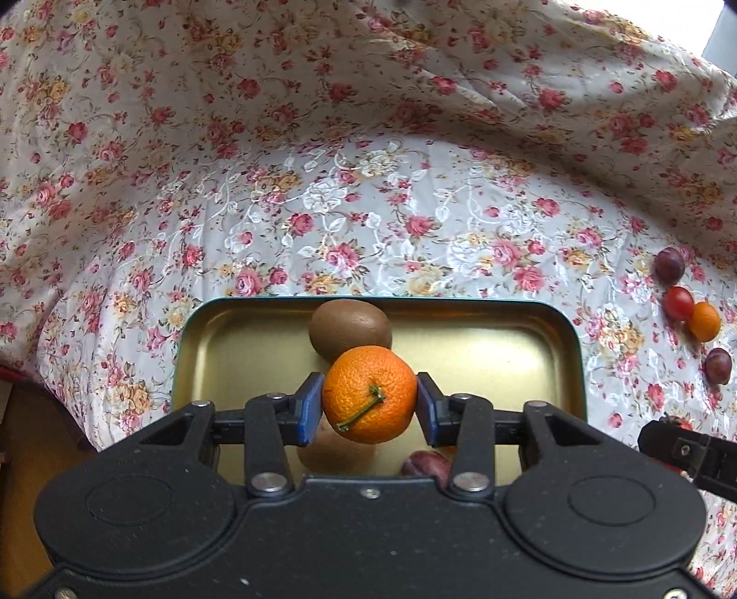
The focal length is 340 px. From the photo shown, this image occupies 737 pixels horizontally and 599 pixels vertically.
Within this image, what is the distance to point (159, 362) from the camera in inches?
10.66

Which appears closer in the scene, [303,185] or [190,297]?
[190,297]

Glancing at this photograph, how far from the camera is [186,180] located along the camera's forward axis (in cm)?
36.5

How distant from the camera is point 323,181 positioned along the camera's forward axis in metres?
0.34

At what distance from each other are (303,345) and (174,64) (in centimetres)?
35.8

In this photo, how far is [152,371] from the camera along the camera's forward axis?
0.27 meters

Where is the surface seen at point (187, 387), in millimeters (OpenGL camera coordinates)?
(-152, -72, -249)

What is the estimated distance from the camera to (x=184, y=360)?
0.25 meters

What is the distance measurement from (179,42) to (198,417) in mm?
411

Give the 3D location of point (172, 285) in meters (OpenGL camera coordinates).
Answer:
(-0.198, 0.014, -0.300)

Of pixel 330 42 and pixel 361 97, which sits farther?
pixel 361 97

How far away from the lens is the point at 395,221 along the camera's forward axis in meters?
0.31

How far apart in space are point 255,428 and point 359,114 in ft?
1.25

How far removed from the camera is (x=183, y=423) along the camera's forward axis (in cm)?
8.5

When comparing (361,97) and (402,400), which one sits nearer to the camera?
(402,400)

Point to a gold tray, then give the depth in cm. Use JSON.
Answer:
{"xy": [483, 360], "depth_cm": 25.7}

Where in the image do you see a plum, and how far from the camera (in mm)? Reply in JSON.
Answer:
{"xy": [426, 464], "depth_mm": 207}

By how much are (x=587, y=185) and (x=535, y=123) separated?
98mm

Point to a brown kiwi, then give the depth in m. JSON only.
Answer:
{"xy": [350, 329], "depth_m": 0.226}

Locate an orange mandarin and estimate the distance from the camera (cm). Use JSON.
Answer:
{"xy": [365, 387], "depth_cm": 12.8}

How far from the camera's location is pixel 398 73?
29.7 cm
